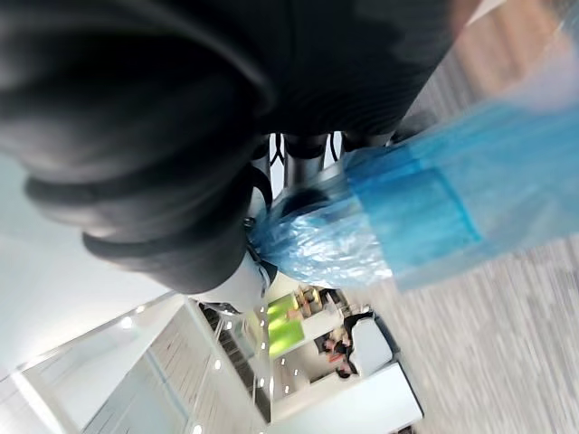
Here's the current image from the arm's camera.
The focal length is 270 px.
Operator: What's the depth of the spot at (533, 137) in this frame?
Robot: From the lens, the spot at (533, 137) is about 63 mm away.
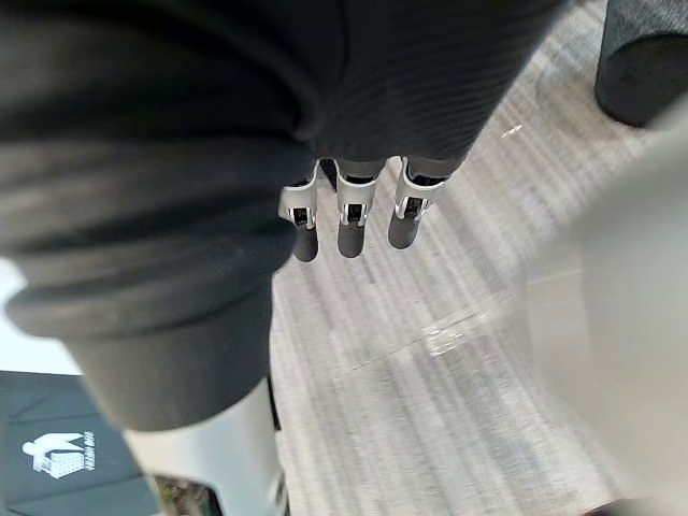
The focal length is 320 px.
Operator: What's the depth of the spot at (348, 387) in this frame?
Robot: From the lens, the spot at (348, 387) is about 646 mm away.
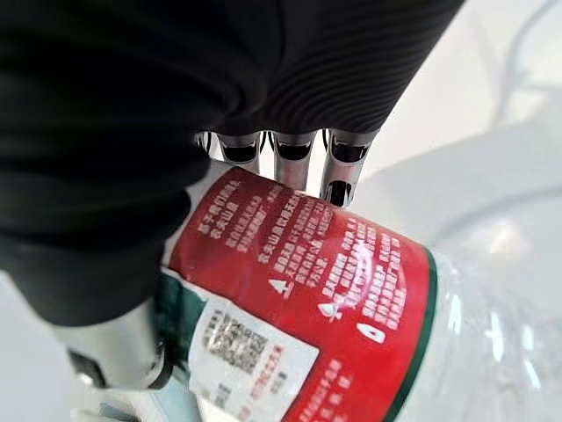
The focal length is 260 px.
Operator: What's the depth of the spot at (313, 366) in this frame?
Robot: From the lens, the spot at (313, 366) is about 70 mm away.
